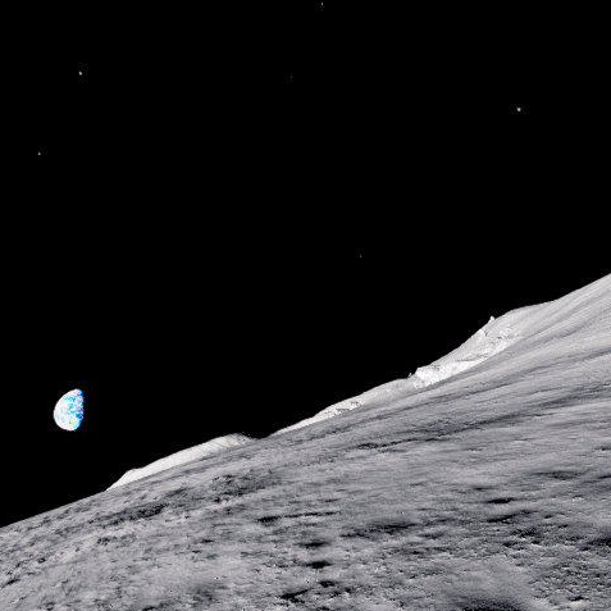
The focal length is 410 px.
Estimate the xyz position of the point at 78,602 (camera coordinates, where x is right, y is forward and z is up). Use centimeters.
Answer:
(-556, 1011, -737)

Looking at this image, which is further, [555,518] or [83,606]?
[83,606]

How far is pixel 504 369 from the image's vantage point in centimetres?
4225

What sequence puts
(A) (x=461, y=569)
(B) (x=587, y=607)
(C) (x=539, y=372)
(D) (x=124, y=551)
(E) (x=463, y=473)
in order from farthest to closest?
(C) (x=539, y=372) > (D) (x=124, y=551) > (E) (x=463, y=473) > (A) (x=461, y=569) > (B) (x=587, y=607)

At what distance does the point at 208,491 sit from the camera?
2255cm

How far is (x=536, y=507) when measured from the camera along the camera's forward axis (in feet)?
25.4

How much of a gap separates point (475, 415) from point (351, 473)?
9.22 meters

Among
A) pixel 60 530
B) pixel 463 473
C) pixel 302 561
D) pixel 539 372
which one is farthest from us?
pixel 539 372

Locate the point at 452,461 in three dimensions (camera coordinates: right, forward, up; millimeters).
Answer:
(4880, 13114, -5203)

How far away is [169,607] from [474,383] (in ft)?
119

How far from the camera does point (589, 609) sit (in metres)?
4.53

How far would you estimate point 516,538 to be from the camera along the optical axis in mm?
6717

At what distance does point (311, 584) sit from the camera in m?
7.16

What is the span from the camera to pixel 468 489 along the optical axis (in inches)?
391

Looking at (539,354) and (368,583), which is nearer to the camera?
(368,583)

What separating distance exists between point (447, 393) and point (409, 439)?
778 inches

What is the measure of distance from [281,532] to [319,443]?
18993 millimetres

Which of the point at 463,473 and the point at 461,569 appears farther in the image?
the point at 463,473

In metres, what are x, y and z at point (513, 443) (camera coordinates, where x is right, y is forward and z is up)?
(7.01, 13.33, -4.71)

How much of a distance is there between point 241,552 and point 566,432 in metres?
10.8

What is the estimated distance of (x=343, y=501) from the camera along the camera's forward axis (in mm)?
11959

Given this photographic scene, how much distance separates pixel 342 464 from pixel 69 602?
10972mm

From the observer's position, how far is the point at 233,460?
38.4 meters
